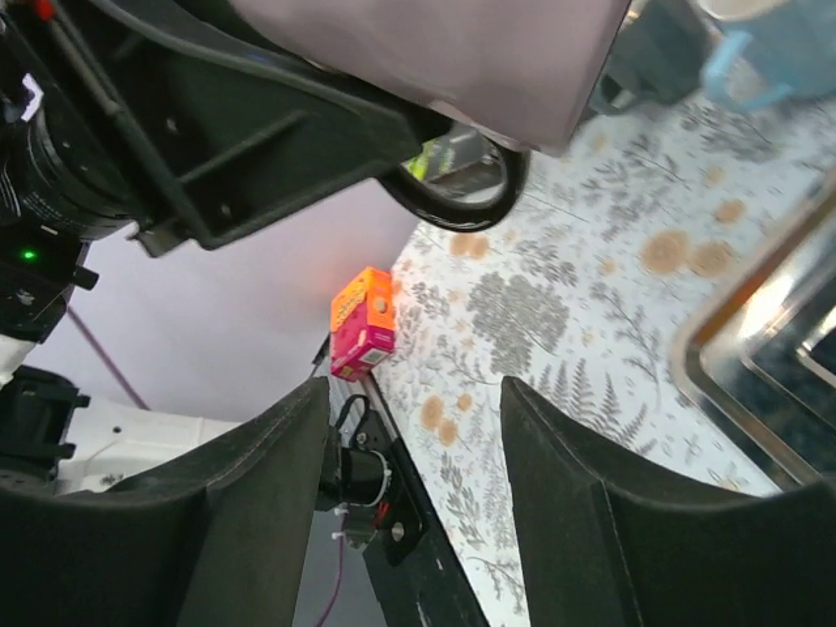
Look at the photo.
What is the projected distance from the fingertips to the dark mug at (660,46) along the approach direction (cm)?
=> 33.5 centimetres
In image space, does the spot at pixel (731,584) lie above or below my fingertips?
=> below
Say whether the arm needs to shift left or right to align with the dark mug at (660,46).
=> right
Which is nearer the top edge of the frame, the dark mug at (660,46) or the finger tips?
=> the dark mug at (660,46)
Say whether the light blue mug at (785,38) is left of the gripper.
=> no
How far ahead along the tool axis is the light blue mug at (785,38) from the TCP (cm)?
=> 24.3 centimetres
